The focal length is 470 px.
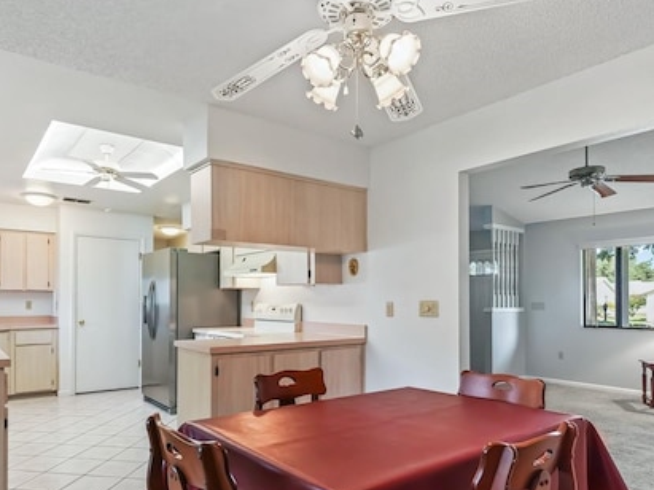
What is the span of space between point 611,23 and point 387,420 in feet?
6.43

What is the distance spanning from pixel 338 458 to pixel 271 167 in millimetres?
2368

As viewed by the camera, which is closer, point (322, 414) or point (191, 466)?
point (191, 466)

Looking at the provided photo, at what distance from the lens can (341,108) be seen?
310 cm

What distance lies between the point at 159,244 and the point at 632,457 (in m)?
7.14

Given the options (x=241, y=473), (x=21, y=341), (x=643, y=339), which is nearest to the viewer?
(x=241, y=473)

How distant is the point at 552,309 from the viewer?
7062mm

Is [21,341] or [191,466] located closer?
[191,466]

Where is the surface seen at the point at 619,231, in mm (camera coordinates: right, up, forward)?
(3815, 135, 6599)

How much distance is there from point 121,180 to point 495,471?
394 centimetres

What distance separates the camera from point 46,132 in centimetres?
346

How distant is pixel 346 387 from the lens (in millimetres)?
3581

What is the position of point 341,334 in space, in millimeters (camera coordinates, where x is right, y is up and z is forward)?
(107, -752, 3850)

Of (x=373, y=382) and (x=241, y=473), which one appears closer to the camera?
(x=241, y=473)

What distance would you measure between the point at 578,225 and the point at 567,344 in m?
1.68

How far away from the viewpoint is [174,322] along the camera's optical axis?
15.9 ft

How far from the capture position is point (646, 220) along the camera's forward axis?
21.0 ft

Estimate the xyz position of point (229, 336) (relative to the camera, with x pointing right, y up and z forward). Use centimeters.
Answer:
(-88, -83, 414)

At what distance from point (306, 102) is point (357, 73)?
0.52 m

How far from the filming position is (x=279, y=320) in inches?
178

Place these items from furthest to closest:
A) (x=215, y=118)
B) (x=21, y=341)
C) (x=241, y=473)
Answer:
1. (x=21, y=341)
2. (x=215, y=118)
3. (x=241, y=473)

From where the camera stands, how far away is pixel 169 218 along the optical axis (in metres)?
6.59

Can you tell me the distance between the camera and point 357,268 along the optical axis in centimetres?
384
